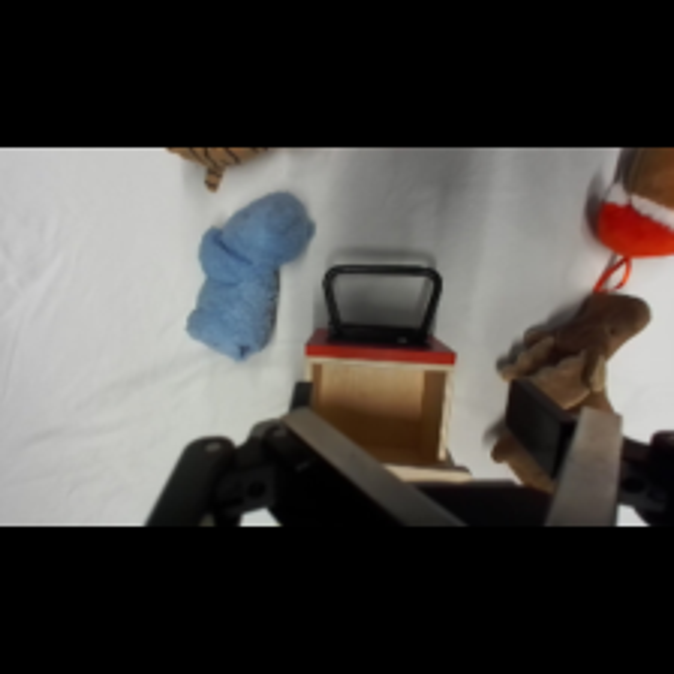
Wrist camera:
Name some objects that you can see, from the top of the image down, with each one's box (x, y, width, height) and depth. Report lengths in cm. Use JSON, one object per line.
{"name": "red and brown plush toy", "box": [596, 147, 78, 142], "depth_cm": 29.7}
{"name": "blue plush toy", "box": [187, 193, 129, 168], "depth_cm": 30.2}
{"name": "brown plush toy", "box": [493, 292, 157, 198], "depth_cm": 31.6}
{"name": "wooden drawer box", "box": [307, 331, 150, 135], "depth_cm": 36.6}

